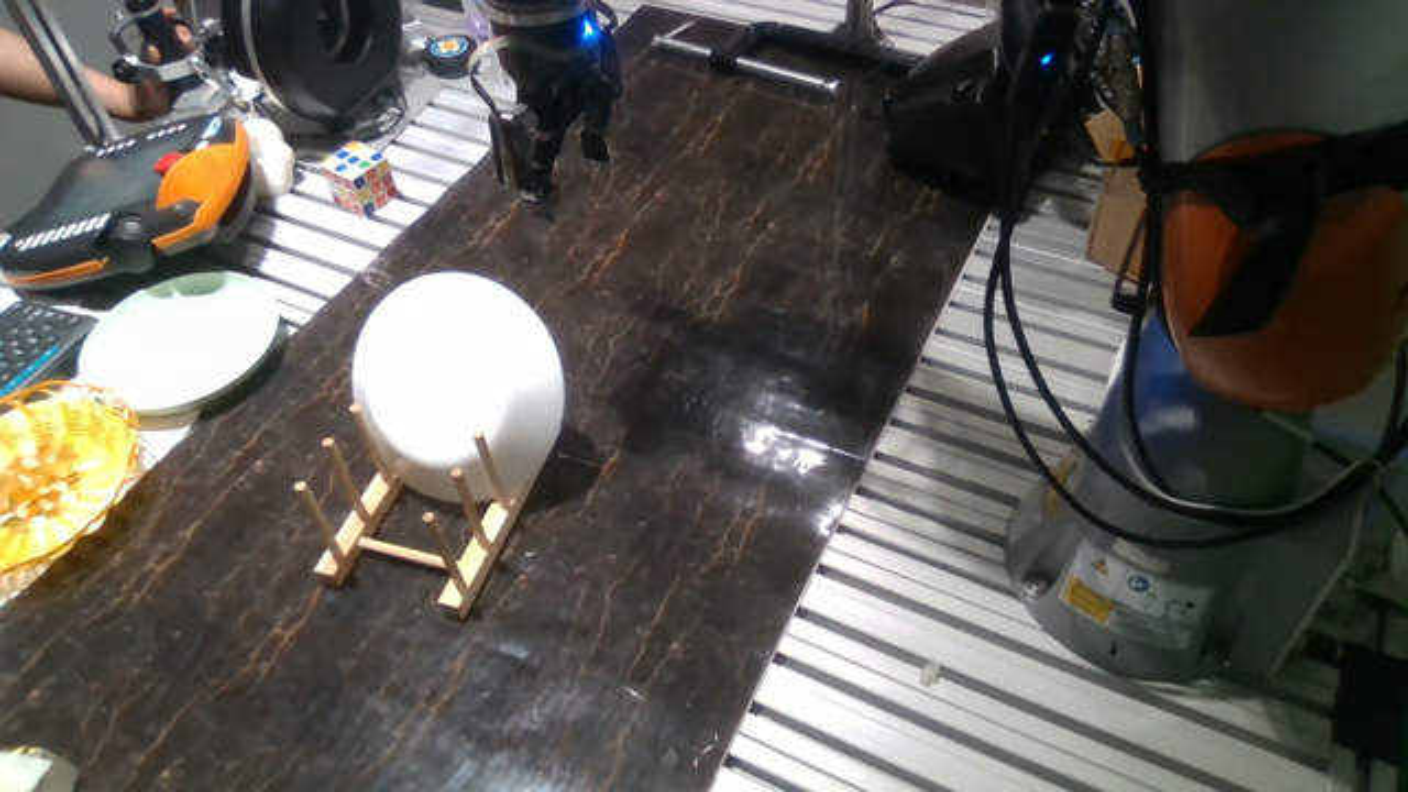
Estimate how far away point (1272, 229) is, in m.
0.464
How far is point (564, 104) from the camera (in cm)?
74.5
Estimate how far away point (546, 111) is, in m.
0.741
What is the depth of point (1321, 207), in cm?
45.2
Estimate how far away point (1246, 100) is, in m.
0.455
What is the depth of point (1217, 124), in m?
0.468
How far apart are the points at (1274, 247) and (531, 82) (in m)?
0.486
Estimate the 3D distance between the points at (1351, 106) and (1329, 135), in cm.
1.4
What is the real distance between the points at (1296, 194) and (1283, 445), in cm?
13.1
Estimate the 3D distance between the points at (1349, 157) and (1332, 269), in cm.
5.0
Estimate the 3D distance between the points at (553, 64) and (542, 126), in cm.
5.5
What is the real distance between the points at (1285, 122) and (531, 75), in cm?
47.6
